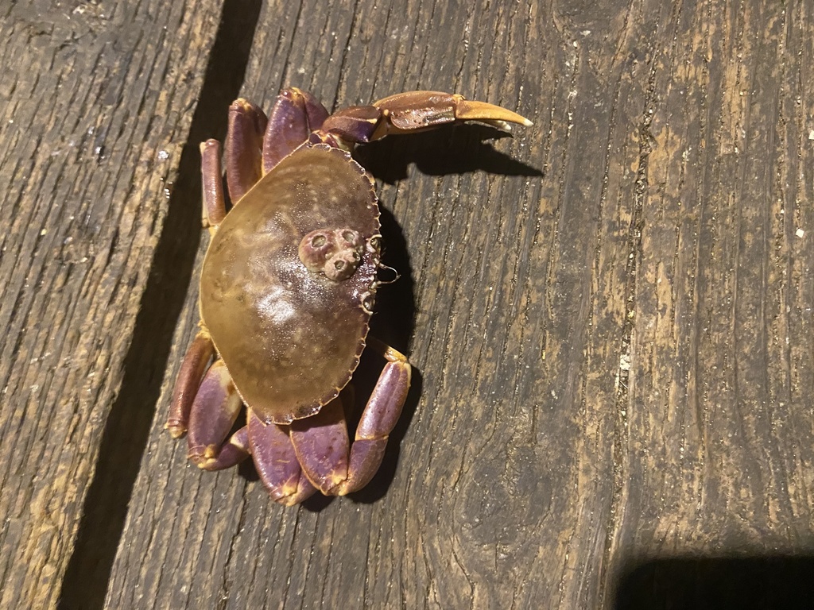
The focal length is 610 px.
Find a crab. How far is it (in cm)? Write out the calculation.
Pixel: (296, 293)
Opposite edges: (270, 495), (326, 110)
Size in the image = sqrt((326 - 270)**2 + (495 - 110)**2) = 389 px
Real size ~ 12.6 cm
Depth = focal length * real size / size in the image = 610 * 12.6 / 389 = 19.8 cm
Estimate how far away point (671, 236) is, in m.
0.196
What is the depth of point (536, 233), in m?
0.210
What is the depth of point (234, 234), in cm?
19.7
